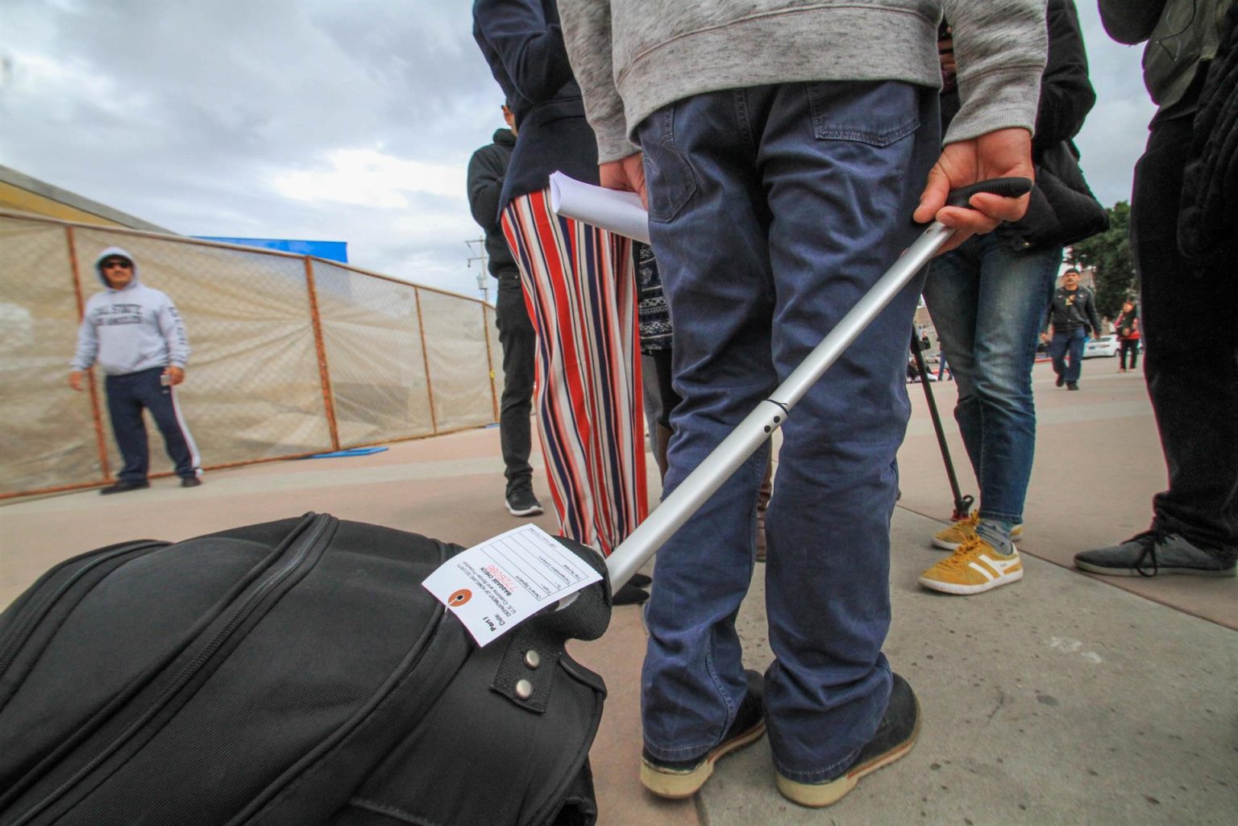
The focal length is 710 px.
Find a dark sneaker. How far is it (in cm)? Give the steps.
Pixel: (870, 756)
Endpoints: (801, 805), (919, 706)
Size in pixels = sqrt((919 - 801)**2 + (805 - 706)**2) = 154 px
Actual size ~ 17.9 cm
Distance = focal length * actual size / size in pixels = 710 * 17.9 / 154 = 82.5 cm
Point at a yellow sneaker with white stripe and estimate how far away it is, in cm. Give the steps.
Pixel: (974, 569)
Endpoints: (920, 578), (1021, 561)
Size in pixels = sqrt((1021 - 920)**2 + (578 - 561)**2) = 102 px
Actual size ~ 18.4 cm
Distance = focal length * actual size / size in pixels = 710 * 18.4 / 102 = 128.1 cm
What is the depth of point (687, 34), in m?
0.796
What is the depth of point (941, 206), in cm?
80.5
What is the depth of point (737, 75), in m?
0.778
